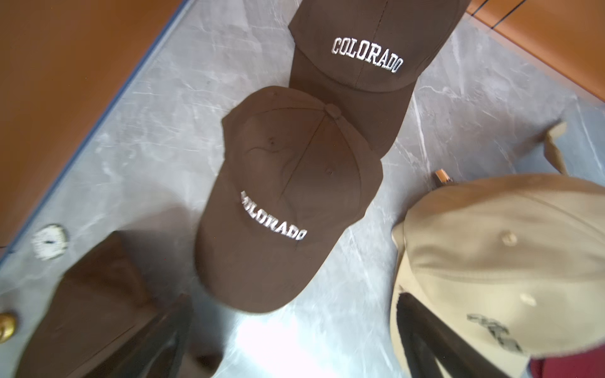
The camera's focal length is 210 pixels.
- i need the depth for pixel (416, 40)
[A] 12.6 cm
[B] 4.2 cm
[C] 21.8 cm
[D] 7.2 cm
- C
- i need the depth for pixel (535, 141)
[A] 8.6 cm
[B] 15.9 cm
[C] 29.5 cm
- C
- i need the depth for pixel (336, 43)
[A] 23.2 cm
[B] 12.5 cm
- A
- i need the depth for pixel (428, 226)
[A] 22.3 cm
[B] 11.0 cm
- A
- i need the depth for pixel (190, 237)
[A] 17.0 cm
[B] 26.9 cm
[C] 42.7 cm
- B
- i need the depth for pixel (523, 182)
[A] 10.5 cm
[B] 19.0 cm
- B
